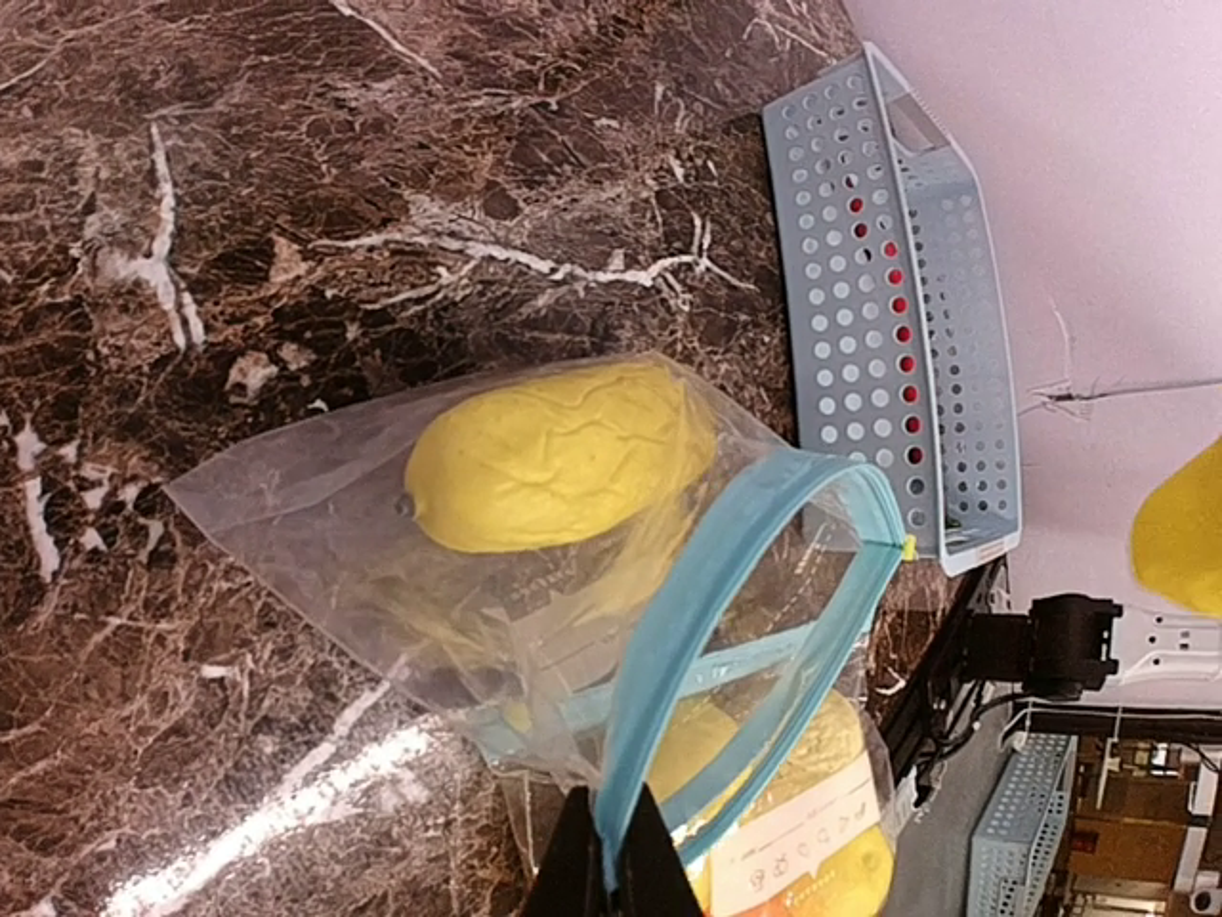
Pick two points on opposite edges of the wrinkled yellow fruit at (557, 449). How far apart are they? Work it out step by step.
Actual size ≈ 4.1 cm
Opposite edges: (538, 379), (583, 539)
Apparent size = √((583 - 538)² + (539 - 379)²) = 166 px
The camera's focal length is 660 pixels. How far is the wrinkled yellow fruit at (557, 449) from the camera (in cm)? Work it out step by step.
Distance from the camera = focal length × actual size / apparent size = 660 × 4.1 / 166 = 16.3 cm
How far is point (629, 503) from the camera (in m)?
0.163
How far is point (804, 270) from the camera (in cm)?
33.4
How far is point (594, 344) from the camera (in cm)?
25.3
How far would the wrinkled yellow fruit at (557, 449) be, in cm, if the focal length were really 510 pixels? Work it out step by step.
Distance from the camera = focal length × actual size / apparent size = 510 × 4.1 / 166 = 12.6 cm
